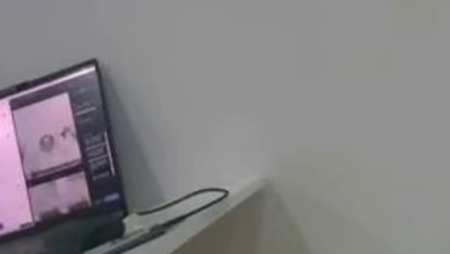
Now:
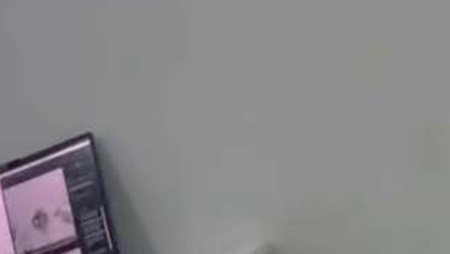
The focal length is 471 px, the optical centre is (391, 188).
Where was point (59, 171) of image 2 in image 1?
[65, 96]
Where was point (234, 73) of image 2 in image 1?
[237, 5]
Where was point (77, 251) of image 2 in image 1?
[82, 174]
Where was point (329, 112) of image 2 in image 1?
[330, 49]
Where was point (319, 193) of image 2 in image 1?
[316, 131]
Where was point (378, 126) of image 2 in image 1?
[377, 66]
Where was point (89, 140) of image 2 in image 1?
[94, 66]
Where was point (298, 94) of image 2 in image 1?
[300, 30]
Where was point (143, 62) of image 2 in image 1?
out of view
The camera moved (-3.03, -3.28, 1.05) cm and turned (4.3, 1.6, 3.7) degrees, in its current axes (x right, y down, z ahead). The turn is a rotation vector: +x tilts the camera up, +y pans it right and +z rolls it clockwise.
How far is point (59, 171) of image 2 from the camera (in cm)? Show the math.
Same point in image 1: (65, 96)
Lens distortion: too large to triangulate
Estimated depth ≈ 75.6 cm
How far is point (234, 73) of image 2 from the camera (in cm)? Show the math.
Same point in image 1: (237, 5)
Lens distortion: small
Corrected for the turn = (237, 5) rotated by (-4.3, -1.6, -3.7) degrees = (216, 53)
Disparity in y = 53 - 73 = -20 px
Pixels from centre = 53 - 188 = -135 px
Depth = (focal length · move down - pixels from centre · move ahead) / disparity = (471 · (-3.28) - (-135) · 1.05) / (-20) = (-1544.88 - (-141.75)) / (-20) = -1403.13 / (-20) = 70.2 cm
